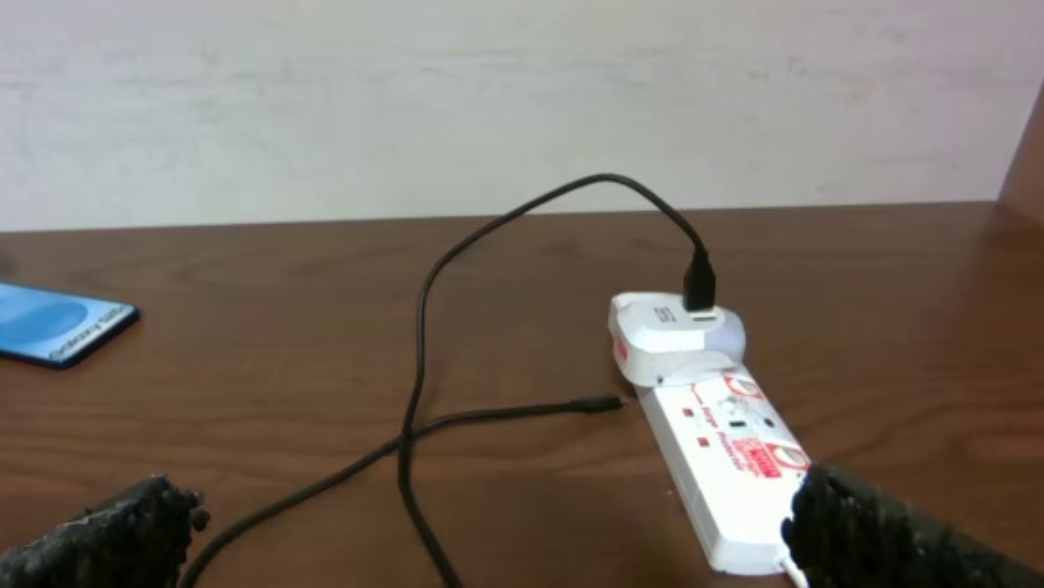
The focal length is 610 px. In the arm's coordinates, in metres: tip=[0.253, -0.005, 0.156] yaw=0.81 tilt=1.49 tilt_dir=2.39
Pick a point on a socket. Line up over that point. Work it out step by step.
Socket: at (727, 453)
Going straight down, the gripper lands: below the image
Gap right in the image ~ 0.116 m
Gap up in the image ~ 0.161 m
Image right, in the arm's axes = (cos(yaw), sin(yaw)) = (cos(0.81), sin(0.81)) = (0.689, 0.724)
Image up, in the arm's axes = (-sin(yaw), cos(yaw)) = (-0.724, 0.689)
Move = gap right * image right + gap up * image up = 0.116 * (0.689, 0.724) + 0.161 * (-0.724, 0.689) = (-0.037, 0.195) m
New position = tip + move = (0.253, -0.005) + (-0.037, 0.195) = (0.216, 0.190) m
Distance to move = sqrt((-0.037)**2 + 0.195**2) = 0.198 m
Lined up already (within 0.02 m)? 0.198 >= 0.02, so no
